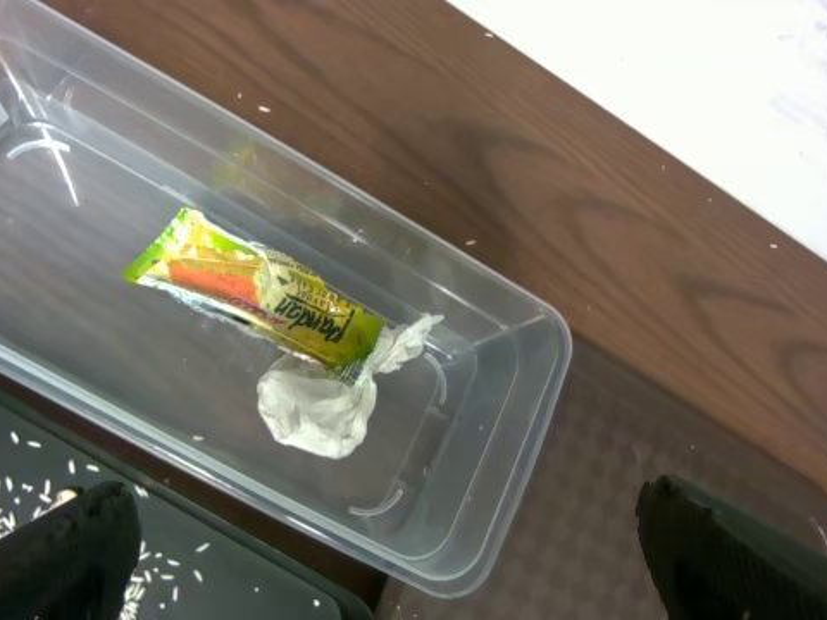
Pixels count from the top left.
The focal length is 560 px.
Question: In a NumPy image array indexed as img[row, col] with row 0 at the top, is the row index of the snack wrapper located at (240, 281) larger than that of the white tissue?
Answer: no

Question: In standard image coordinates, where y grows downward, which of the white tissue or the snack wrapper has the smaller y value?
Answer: the snack wrapper

